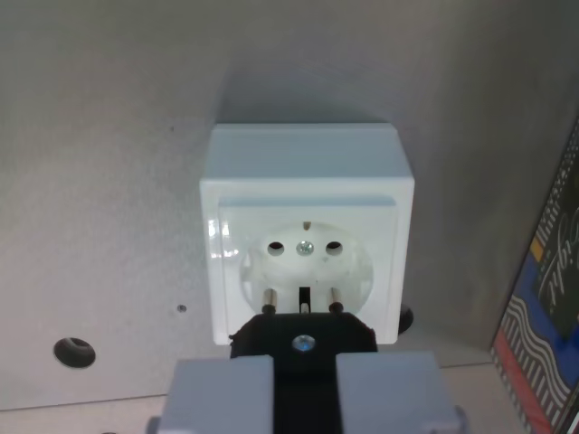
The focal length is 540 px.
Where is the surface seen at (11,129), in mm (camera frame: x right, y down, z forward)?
(-100, -33, 192)

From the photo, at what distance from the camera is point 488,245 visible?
21.7 cm

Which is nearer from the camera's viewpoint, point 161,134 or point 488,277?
point 161,134

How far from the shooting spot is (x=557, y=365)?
0.611ft

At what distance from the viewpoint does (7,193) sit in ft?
0.67

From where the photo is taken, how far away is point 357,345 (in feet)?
0.37

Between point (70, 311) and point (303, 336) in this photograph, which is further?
point (70, 311)

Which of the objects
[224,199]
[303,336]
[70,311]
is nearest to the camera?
[303,336]

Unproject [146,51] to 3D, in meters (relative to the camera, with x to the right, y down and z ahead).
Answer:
(-0.049, -0.056, 0.179)

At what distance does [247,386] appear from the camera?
99 mm

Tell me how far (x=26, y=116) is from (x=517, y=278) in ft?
0.64

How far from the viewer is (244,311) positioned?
0.557ft

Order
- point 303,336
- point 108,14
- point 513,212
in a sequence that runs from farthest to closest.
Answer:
1. point 513,212
2. point 108,14
3. point 303,336

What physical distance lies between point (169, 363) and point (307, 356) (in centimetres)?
15.1

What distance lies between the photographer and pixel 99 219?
0.21 metres

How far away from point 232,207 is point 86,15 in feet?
0.27

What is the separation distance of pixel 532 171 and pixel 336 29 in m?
0.09

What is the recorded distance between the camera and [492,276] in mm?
224

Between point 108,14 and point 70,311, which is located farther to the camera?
point 70,311

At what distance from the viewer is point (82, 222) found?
210 millimetres

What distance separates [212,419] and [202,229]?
125mm

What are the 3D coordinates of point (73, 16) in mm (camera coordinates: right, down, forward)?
(-71, -65, 174)

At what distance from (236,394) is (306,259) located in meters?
0.09
